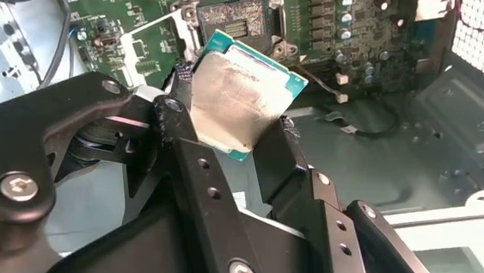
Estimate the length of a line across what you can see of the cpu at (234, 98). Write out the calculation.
Actual size ≈ 4.1 cm
Opposite edges: (192, 74), (273, 121)
Apparent size = sqrt((273 - 192)^2 + (121 - 74)^2) = 94 px
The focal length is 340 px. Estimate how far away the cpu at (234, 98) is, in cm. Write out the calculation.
Distance = focal length * actual size / apparent size = 340 * 4.1 / 94 = 14.8 cm
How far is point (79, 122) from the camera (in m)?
0.087
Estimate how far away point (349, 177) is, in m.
0.262
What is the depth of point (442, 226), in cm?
21.6
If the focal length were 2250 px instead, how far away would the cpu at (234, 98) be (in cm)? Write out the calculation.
Distance = focal length * actual size / apparent size = 2250 * 4.1 / 94 = 98.1 cm
